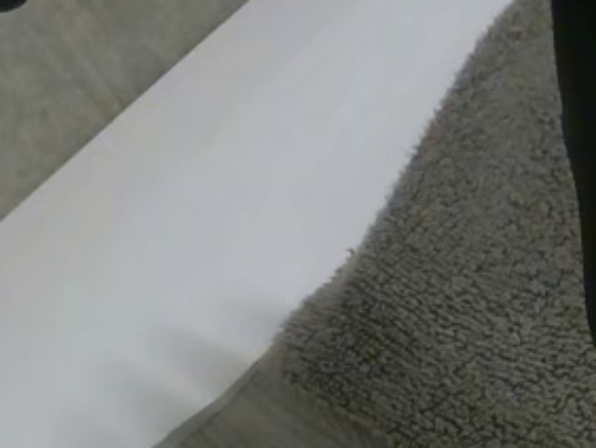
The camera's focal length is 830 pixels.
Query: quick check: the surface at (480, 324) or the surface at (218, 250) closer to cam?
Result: The surface at (480, 324)
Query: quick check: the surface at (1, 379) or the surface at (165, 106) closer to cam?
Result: The surface at (1, 379)
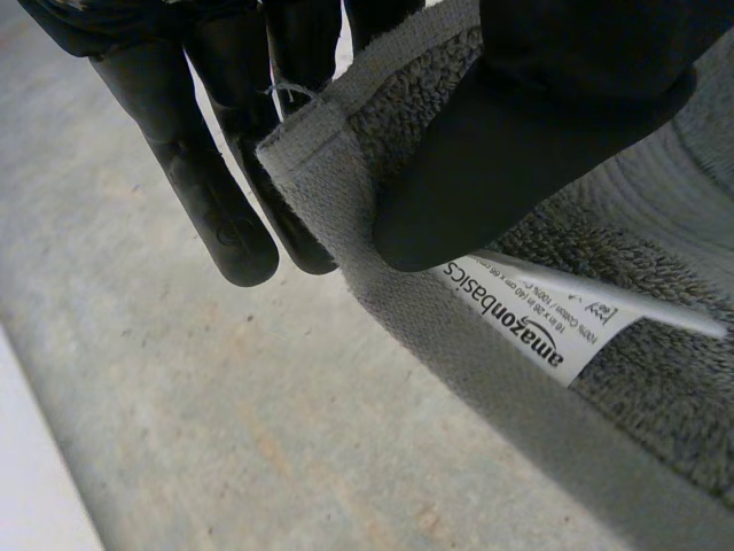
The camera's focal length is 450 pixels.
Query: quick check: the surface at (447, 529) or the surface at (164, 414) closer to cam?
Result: The surface at (447, 529)
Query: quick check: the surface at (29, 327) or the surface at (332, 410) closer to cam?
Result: The surface at (332, 410)
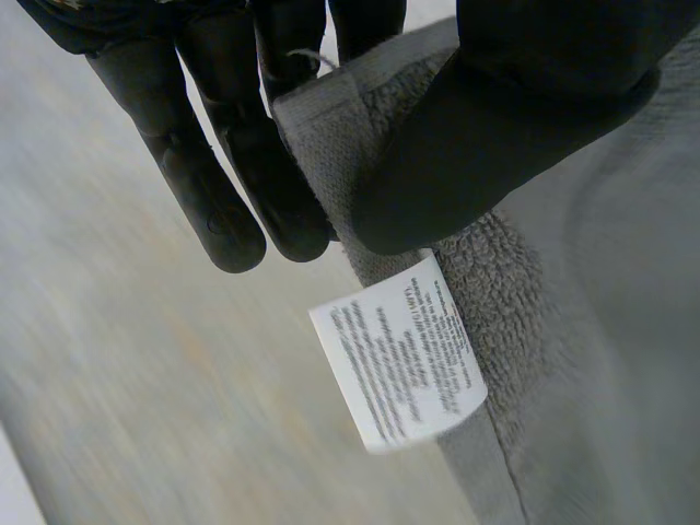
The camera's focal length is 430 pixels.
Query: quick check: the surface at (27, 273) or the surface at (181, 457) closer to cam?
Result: The surface at (181, 457)
